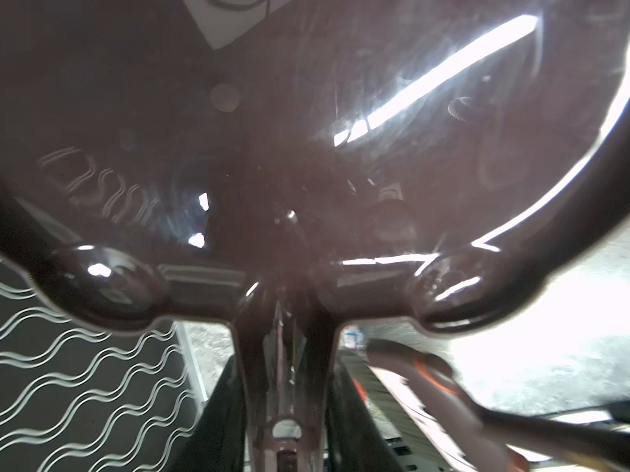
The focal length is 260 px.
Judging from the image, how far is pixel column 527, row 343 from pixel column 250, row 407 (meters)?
Around 0.376 m, point to point.
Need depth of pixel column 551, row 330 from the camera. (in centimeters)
It's roughly 33.1 cm from the lens.
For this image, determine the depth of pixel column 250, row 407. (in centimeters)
The camera is 7.6 cm from pixel column 250, row 407.
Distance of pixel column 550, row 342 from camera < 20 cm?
No
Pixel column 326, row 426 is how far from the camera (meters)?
Estimated at 0.071 m.
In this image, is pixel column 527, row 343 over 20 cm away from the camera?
Yes
